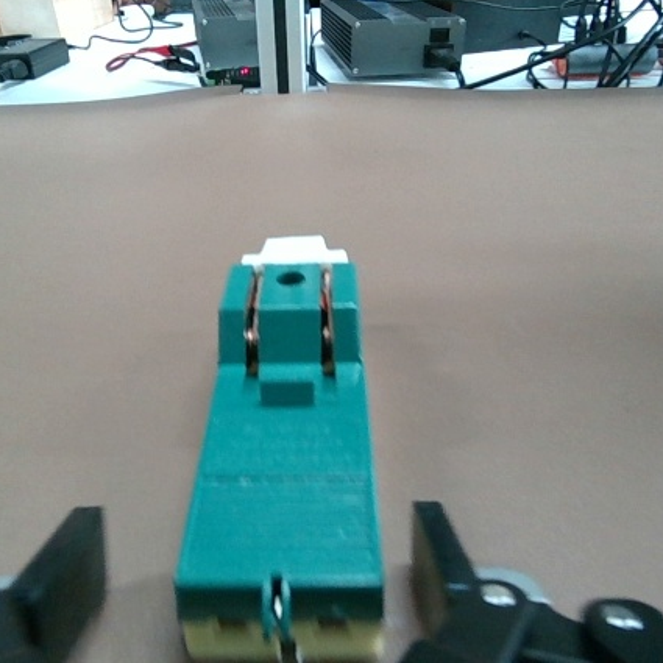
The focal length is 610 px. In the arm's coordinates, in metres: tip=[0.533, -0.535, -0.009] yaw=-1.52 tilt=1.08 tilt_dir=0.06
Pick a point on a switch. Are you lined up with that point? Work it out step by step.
Switch: pixel (286, 431)
Spot straight below the gripper: (260, 523)
Gap right in the image: about 0.008 m
Gap up in the image: about 0.003 m
Image right, in the arm's axes = (cos(yaw), sin(yaw)) = (cos(-1.52), sin(-1.52)) = (0.051, -0.999)
Image up, in the arm's axes = (-sin(yaw), cos(yaw)) = (0.999, 0.051)
Move = gap right * image right + gap up * image up = 0.008 * (0.051, -0.999) + 0.003 * (0.999, 0.051) = (0.003, -0.008) m
Goal = tip + move = (0.533, -0.535) + (0.003, -0.008) = (0.536, -0.543) m
Length of the move = sqrt(0.003^2 + (-0.008)^2) = 0.009 m
Lined up (within 0.02 m)? 0.009 < 0.02, so yes
